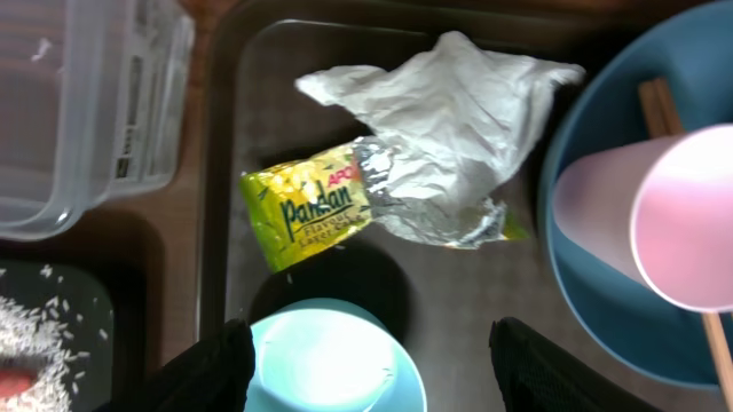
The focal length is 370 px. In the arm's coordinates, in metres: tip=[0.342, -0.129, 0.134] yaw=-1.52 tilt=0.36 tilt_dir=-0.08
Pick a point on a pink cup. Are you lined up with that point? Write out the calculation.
Pink cup: pixel (637, 235)
Where the gripper would land: (356, 238)
Gap right in the picture ≈ 0.111 m
Gap up in the picture ≈ 0.019 m
Picture right, in the arm's axes = (cos(yaw), sin(yaw)) = (cos(-1.52), sin(-1.52)) = (0.051, -0.999)
Picture up, in the arm's axes = (-sin(yaw), cos(yaw)) = (0.999, 0.051)
Move = gap right × picture right + gap up × picture up = 0.111 × (0.051, -0.999) + 0.019 × (0.999, 0.051) = (0.025, -0.110) m
Goal = tip + move = (0.342, -0.129) + (0.025, -0.110) = (0.367, -0.239) m
Distance to move = √(0.025² + (-0.110)²) = 0.113 m
Lined up (within 0.02 m)? 0.113 ≥ 0.02, so no
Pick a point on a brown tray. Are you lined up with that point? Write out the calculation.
Brown tray: pixel (436, 291)
Where the gripper would land: (356, 238)
Gap right in the picture ≈ 0.052 m
Gap up in the picture ≈ -0.034 m
Picture right, in the arm's axes = (cos(yaw), sin(yaw)) = (cos(-1.52), sin(-1.52)) = (0.051, -0.999)
Picture up, in the arm's axes = (-sin(yaw), cos(yaw)) = (0.999, 0.051)
Move = gap right × picture right + gap up × picture up = 0.052 × (0.051, -0.999) + (-0.034) × (0.999, 0.051) = (-0.031, -0.054) m
Goal = tip + move = (0.342, -0.129) + (-0.031, -0.054) = (0.311, -0.183) m
Distance to move = √((-0.031)² + (-0.054)²) = 0.062 m
Lined up (within 0.02 m)? 0.062 ≥ 0.02, so no
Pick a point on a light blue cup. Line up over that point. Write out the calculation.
Light blue cup: pixel (335, 365)
Where the gripper would land: (356, 238)
Gap right in the picture ≈ -0.013 m
Gap up in the picture ≈ -0.079 m
Picture right, in the arm's axes = (cos(yaw), sin(yaw)) = (cos(-1.52), sin(-1.52)) = (0.051, -0.999)
Picture up, in the arm's axes = (-sin(yaw), cos(yaw)) = (0.999, 0.051)
Move = gap right × picture right + gap up × picture up = -0.013 × (0.051, -0.999) + (-0.079) × (0.999, 0.051) = (-0.080, 0.009) m
Goal = tip + move = (0.342, -0.129) + (-0.080, 0.009) = (0.262, -0.120) m
Distance to move = √((-0.080)² + 0.009²) = 0.081 m
Already lined up (within 0.02 m)? 0.081 ≥ 0.02, so no
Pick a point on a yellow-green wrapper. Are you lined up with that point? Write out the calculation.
Yellow-green wrapper: pixel (306, 200)
Where the gripper would land: (356, 238)
Gap right in the picture ≈ -0.030 m
Gap up in the picture ≈ 0.025 m
Picture right, in the arm's axes = (cos(yaw), sin(yaw)) = (cos(-1.52), sin(-1.52)) = (0.051, -0.999)
Picture up, in the arm's axes = (-sin(yaw), cos(yaw)) = (0.999, 0.051)
Move = gap right × picture right + gap up × picture up = -0.030 × (0.051, -0.999) + 0.025 × (0.999, 0.051) = (0.023, 0.031) m
Goal = tip + move = (0.342, -0.129) + (0.023, 0.031) = (0.365, -0.098) m
Distance to move = √(0.023² + 0.031²) = 0.039 m
Lined up (within 0.02 m)? 0.039 ≥ 0.02, so no
